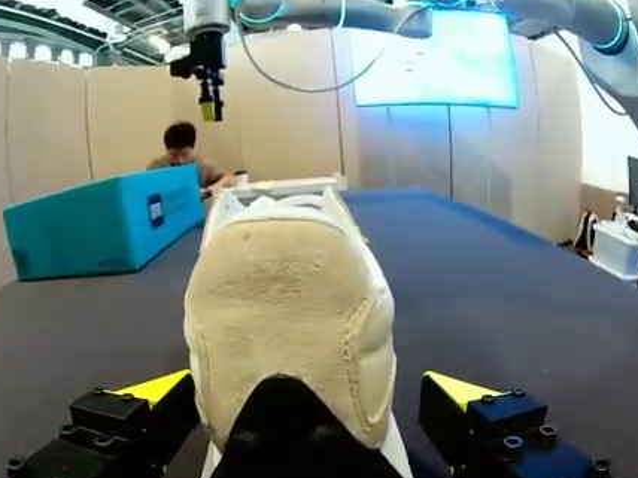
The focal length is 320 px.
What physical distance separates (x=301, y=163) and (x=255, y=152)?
1.248ft

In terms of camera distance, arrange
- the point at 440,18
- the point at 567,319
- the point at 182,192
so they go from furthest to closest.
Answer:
the point at 440,18 → the point at 182,192 → the point at 567,319

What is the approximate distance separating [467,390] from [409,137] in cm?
226.5

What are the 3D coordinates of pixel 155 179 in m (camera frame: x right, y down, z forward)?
(-0.278, -0.106, 0.483)

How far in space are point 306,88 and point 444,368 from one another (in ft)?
7.81

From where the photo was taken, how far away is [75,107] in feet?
5.70

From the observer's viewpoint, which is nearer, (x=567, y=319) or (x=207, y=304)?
(x=207, y=304)

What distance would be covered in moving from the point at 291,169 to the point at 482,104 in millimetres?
1459

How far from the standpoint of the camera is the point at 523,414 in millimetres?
59

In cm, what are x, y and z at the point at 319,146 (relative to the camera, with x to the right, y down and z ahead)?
(0.8, -69.7, 230.8)

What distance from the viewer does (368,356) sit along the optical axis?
0.08 meters

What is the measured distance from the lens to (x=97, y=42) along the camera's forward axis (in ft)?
11.92

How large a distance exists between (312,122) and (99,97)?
5.784 ft

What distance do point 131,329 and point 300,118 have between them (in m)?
2.26

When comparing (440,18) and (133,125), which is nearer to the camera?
(440,18)

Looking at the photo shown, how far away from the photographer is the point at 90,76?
5.822 feet

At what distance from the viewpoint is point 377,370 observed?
78 mm

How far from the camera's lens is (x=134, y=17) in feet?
11.98

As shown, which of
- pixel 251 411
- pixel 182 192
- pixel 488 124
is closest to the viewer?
pixel 251 411

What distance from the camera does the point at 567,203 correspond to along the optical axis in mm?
2165

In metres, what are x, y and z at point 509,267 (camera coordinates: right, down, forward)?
(0.231, 0.031, 0.332)

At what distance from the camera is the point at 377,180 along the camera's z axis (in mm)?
2284
